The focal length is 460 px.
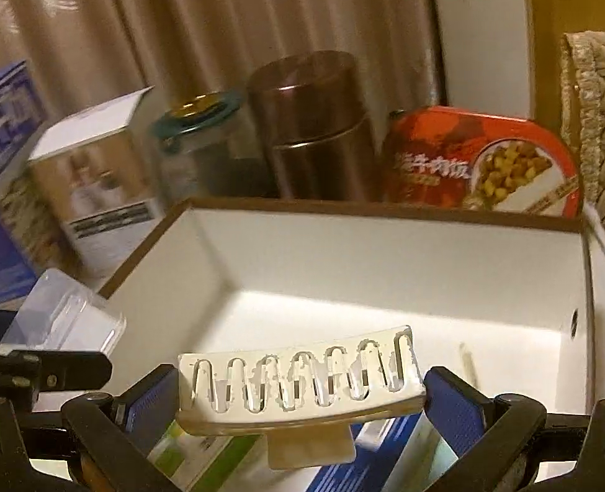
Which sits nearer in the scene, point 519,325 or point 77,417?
point 77,417

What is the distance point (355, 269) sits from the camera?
0.385m

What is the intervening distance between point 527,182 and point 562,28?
0.192 meters

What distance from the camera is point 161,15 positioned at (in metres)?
1.198

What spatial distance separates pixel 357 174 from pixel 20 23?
1.475m

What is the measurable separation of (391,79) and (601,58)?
1.012 metres

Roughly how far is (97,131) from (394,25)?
106.2 centimetres

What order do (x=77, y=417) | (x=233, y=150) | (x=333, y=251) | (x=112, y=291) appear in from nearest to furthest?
(x=77, y=417) < (x=112, y=291) < (x=333, y=251) < (x=233, y=150)

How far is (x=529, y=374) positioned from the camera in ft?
1.045

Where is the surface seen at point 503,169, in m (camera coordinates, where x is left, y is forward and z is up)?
(-0.184, 0.395, 0.071)

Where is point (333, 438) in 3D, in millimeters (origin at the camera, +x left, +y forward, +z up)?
(-9, 131, -58)

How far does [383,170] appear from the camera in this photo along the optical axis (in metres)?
0.474

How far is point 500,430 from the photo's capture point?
0.250 feet

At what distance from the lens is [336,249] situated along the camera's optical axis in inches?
14.91

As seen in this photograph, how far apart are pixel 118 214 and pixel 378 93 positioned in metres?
1.020

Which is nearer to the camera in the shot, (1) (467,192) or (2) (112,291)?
(2) (112,291)

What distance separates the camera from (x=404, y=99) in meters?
1.365

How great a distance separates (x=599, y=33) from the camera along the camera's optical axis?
369 mm

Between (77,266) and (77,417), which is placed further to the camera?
(77,266)

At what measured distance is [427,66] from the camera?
123.1 centimetres

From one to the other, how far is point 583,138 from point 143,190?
0.475m

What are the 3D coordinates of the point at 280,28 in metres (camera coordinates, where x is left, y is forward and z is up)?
(0.061, 1.204, 0.611)

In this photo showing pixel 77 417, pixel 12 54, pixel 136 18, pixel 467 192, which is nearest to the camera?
pixel 77 417
